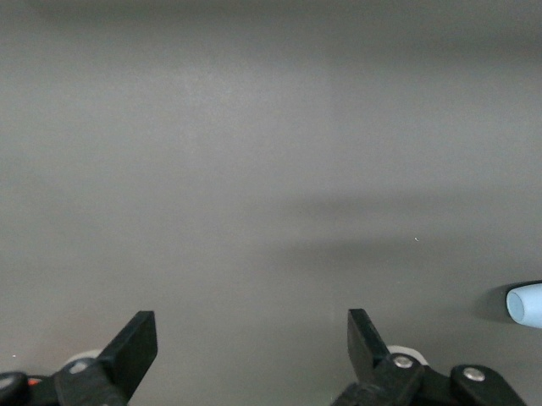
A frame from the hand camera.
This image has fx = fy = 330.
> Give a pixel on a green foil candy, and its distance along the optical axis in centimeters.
Not in frame.
> Along the viewing direction, how far away is the spot at (379, 386) in centimeters? Leave out the unit.
9.2
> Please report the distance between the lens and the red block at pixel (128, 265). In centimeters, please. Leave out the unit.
Not found.
> Locate the cup with one point.
(527, 304)
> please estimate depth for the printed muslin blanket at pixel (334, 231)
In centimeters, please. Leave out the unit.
Can't see any printed muslin blanket.
> From the camera, how far is the spot at (277, 390) in centimeters? Leave out the unit.
59.0
